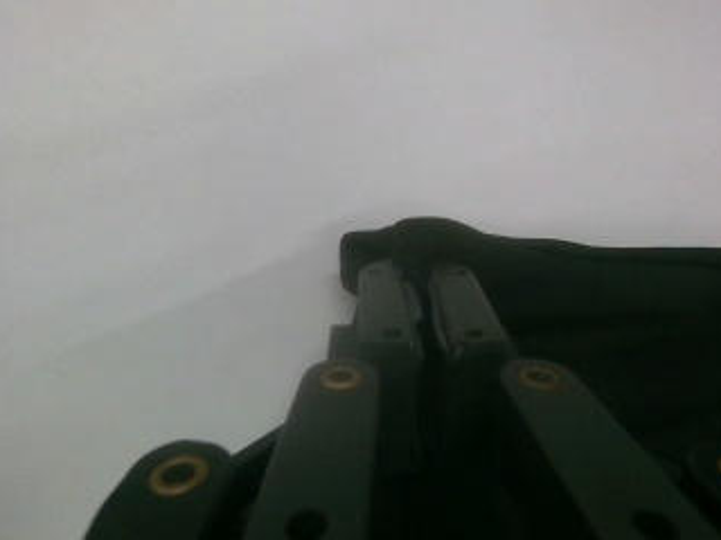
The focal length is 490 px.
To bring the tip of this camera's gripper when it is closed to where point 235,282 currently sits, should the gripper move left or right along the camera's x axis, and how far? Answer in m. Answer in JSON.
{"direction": "left", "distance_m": 0.042}

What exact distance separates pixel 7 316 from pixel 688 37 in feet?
0.833

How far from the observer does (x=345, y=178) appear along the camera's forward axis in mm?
139

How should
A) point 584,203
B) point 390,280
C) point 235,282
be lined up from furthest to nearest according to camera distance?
point 584,203 → point 235,282 → point 390,280

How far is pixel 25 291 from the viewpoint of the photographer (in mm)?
111

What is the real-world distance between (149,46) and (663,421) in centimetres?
17.1

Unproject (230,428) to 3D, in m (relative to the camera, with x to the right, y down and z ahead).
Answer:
(-0.028, 0.035, 0.106)

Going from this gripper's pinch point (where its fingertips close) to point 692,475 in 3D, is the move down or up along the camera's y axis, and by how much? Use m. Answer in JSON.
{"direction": "down", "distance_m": 0.017}

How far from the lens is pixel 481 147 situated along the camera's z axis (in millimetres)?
152

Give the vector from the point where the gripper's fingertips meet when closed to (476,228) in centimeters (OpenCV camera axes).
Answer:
(2.1, -1.8, 2.4)

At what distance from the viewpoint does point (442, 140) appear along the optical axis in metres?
0.151

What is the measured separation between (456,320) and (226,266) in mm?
65

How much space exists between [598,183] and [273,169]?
0.334ft

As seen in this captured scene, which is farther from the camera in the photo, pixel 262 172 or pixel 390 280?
pixel 262 172

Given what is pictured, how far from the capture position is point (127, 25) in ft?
0.491

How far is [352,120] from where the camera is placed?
0.487ft

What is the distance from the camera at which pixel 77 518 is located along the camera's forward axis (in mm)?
95

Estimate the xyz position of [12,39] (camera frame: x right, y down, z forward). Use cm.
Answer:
(-10.1, -6.7, 14.1)

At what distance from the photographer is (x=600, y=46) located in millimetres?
185

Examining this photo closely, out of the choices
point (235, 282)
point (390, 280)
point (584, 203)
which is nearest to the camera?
point (390, 280)

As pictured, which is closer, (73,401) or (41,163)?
(73,401)

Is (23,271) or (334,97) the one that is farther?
(334,97)

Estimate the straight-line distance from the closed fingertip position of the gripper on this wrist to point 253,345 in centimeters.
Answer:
3.8

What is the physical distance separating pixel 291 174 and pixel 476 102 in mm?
69

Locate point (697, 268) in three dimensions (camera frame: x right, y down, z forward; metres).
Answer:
(0.090, 0.000, 0.129)

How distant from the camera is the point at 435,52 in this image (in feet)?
0.549

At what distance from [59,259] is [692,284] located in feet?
0.521
